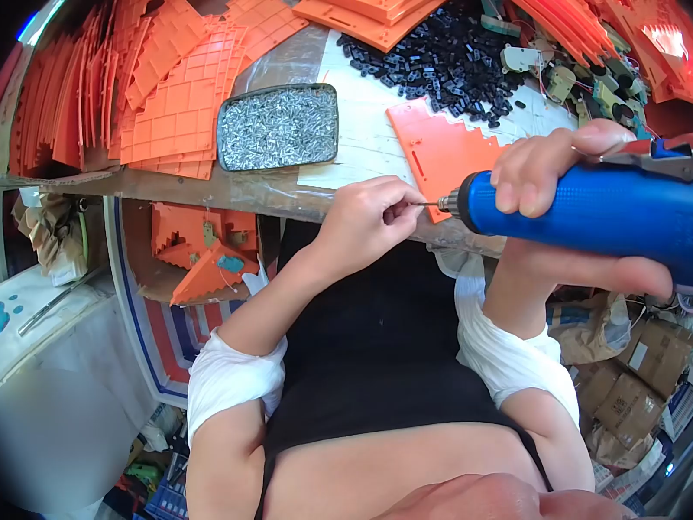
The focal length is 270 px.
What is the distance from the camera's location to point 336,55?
241 mm

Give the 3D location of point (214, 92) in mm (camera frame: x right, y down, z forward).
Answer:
(-152, -187, 229)

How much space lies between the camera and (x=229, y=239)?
1.865ft

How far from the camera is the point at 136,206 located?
23.41 inches

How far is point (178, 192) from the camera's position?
28.0 centimetres

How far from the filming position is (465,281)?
401 millimetres

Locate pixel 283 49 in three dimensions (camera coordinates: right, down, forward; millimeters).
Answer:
(-80, -251, 238)

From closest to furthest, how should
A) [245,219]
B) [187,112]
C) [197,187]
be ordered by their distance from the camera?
[187,112] < [197,187] < [245,219]

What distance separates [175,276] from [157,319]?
329 millimetres

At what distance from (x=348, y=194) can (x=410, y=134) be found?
10.7 centimetres

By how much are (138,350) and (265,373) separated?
32.46 inches

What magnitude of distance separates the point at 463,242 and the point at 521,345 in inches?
5.47

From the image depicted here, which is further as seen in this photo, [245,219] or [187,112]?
[245,219]

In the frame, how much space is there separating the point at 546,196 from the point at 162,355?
3.949 ft

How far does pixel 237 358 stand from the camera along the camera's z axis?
26.9 centimetres

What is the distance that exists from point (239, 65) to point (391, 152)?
207 millimetres

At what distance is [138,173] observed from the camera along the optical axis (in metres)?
0.264

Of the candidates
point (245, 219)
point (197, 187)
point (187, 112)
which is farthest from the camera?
point (245, 219)

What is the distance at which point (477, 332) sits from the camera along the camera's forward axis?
28.1 cm

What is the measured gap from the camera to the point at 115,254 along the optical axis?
0.599m

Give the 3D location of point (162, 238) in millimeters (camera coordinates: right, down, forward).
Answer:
(-470, -55, 560)

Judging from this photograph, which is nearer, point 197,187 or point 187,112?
point 187,112
